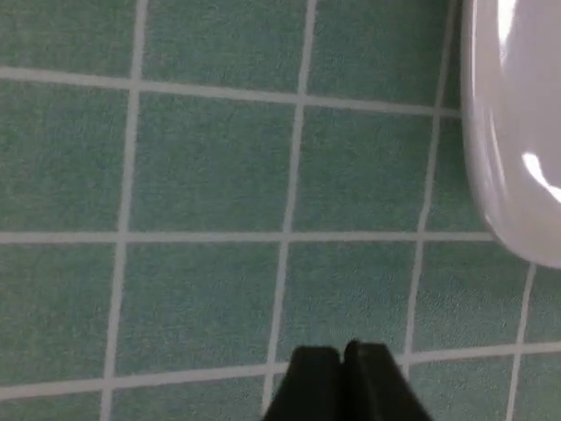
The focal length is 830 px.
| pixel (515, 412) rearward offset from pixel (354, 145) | 4.8 centimeters. |
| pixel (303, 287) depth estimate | 25.0 centimeters. |
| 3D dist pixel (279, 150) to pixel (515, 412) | 13.5 centimeters. |
